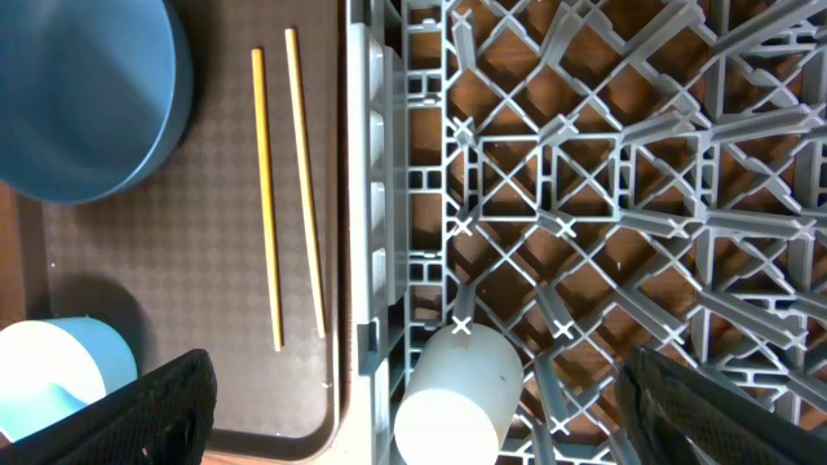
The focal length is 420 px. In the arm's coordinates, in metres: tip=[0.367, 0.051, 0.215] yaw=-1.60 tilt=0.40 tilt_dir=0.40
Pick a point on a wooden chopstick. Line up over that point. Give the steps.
Wooden chopstick: at (293, 66)
Spot straight below the gripper: (462, 258)
Offset right in the picture ≈ -0.127 m
Offset up in the picture ≈ 0.144 m
Picture right, in the arm's axes = (cos(yaw), sin(yaw)) = (cos(-1.60), sin(-1.60)) = (-0.029, -1.000)
Picture up, in the arm's axes = (-sin(yaw), cos(yaw)) = (1.000, -0.029)
Move = offset right * picture right + offset up * picture up = -0.127 * (-0.029, -1.000) + 0.144 * (1.000, -0.029) = (0.148, 0.123) m
Goal = tip + move = (0.367, 0.051) + (0.148, 0.123) = (0.515, 0.174) m
Length of the move = sqrt(0.148^2 + 0.123^2) = 0.192 m
Lined up before the move (within 0.02 m)? 0.192 >= 0.02, so no
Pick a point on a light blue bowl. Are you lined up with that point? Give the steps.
Light blue bowl: at (96, 65)
Spot straight below the gripper: (462, 258)
Offset right in the picture ≈ -0.307 m
Offset up in the picture ≈ 0.156 m
Picture right, in the arm's axes = (cos(yaw), sin(yaw)) = (cos(-1.60), sin(-1.60)) = (-0.029, -1.000)
Picture up, in the arm's axes = (-sin(yaw), cos(yaw)) = (1.000, -0.029)
Move = offset right * picture right + offset up * picture up = -0.307 * (-0.029, -1.000) + 0.156 * (1.000, -0.029) = (0.165, 0.302) m
Goal = tip + move = (0.367, 0.051) + (0.165, 0.302) = (0.532, 0.353) m
Length of the move = sqrt(0.165^2 + 0.302^2) = 0.344 m
Lined up (within 0.02 m)? 0.344 >= 0.02, so no
